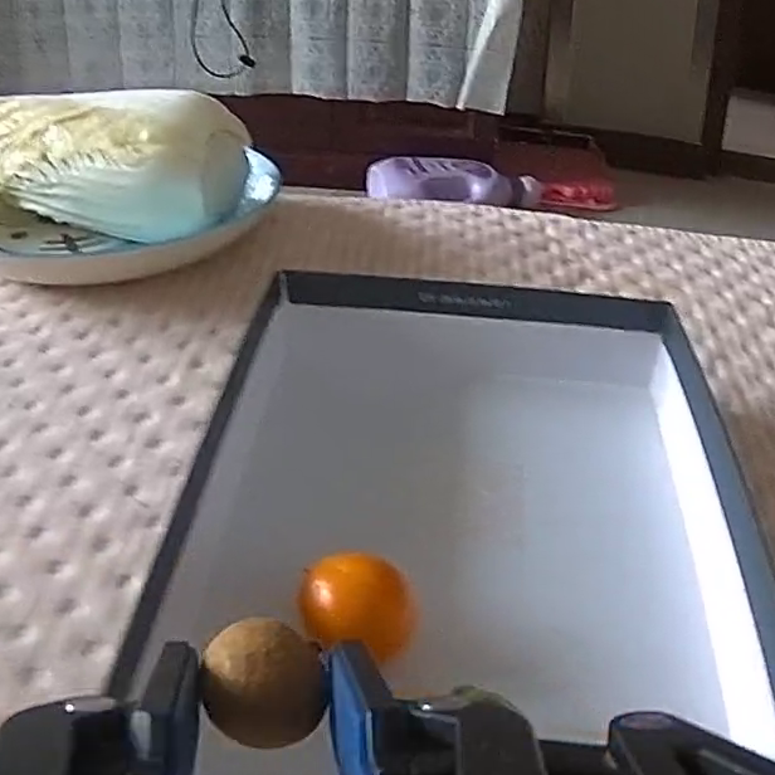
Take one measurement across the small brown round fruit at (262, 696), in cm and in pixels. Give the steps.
Actual span ≈ 2.0 cm
Edges: (262, 617), (262, 749)
Apparent span = 749 - 617 = 132 px
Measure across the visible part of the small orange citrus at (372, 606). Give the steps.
Actual span ≈ 3.5 cm
Edges: (300, 585), (418, 621)
Apparent span = √((418 - 300)² + (621 - 585)²) = 123 px
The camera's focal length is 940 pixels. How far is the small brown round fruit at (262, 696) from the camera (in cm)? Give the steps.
Distance from the camera = focal length × actual span / apparent span = 940 × 2.0 / 132 = 14.2 cm
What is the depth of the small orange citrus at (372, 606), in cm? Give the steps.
Distance from the camera = focal length × actual span / apparent span = 940 × 3.5 / 123 = 26.7 cm
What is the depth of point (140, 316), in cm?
45.6
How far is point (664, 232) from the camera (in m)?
0.546
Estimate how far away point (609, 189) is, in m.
1.819
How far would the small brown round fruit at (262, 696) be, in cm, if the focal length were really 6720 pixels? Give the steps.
Distance from the camera = focal length × actual span / apparent span = 6720 × 2.0 / 132 = 101.8 cm
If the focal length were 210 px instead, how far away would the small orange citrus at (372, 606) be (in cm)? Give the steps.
Distance from the camera = focal length × actual span / apparent span = 210 × 3.5 / 123 = 6.0 cm
